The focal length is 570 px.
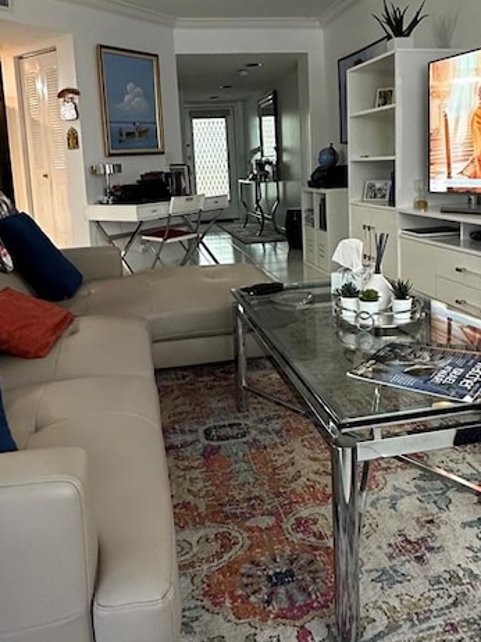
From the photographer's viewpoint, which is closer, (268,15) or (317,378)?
(317,378)

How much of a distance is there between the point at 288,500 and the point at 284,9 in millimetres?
4691

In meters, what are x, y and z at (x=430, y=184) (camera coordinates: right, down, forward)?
(1.12, -0.82, 3.28)

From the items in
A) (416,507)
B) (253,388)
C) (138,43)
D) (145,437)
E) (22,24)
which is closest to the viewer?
(145,437)

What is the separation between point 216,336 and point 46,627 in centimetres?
181

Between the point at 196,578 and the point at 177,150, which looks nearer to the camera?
the point at 196,578

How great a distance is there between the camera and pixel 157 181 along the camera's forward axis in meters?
4.89

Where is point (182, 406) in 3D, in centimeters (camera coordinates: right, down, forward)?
(-25, 35, 256)

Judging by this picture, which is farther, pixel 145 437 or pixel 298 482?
pixel 298 482

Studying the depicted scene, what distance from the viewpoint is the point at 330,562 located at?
1602 millimetres

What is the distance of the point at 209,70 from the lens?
668 centimetres

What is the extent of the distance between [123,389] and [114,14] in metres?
4.32

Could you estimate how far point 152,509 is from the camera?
1.18 meters

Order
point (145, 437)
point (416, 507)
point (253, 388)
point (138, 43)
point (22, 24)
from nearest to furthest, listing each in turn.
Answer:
1. point (145, 437)
2. point (416, 507)
3. point (253, 388)
4. point (22, 24)
5. point (138, 43)

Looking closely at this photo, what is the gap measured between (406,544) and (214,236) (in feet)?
21.8

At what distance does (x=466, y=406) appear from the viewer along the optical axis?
1349 millimetres

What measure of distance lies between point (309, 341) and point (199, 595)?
0.77 m

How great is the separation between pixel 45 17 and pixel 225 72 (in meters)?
3.15

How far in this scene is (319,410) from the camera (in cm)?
140

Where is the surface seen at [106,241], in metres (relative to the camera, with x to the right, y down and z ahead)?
(-1.22, -0.75, 5.15)

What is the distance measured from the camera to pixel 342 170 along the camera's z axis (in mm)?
5077

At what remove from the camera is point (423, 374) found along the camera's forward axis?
4.96 ft

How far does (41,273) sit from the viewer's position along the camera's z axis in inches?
106
